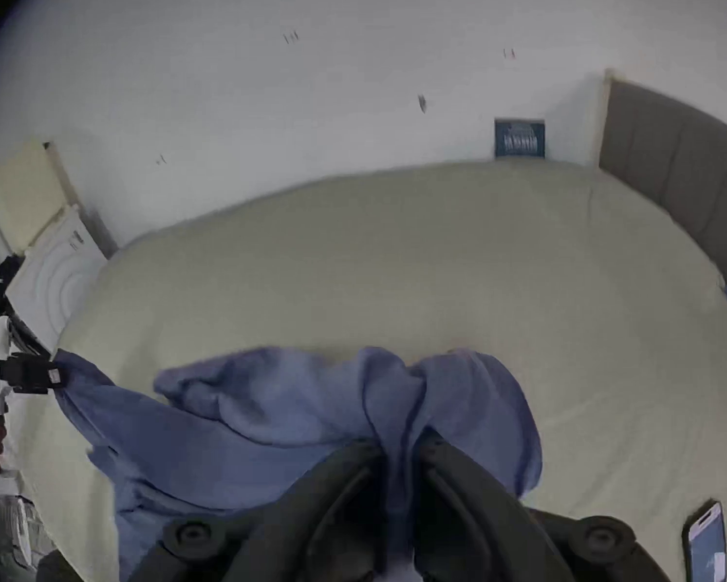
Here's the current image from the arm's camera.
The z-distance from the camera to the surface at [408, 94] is 67 centimeters.
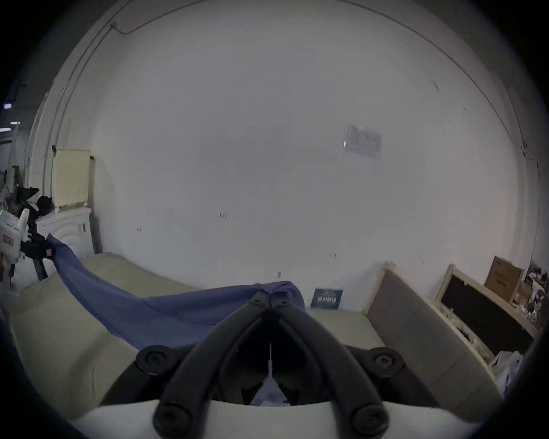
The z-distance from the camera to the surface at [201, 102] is 73 centimeters.
